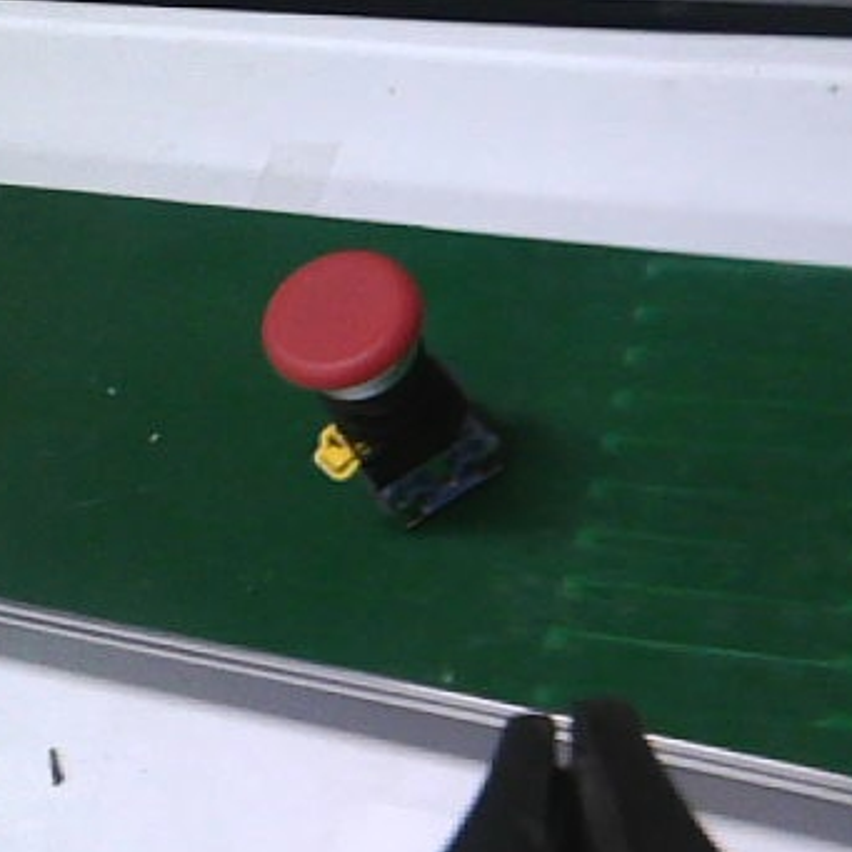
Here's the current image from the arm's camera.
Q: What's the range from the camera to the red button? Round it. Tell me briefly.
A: Somewhere near 0.28 m.
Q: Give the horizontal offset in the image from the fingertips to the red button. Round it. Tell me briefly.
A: Maybe 0.05 m left.
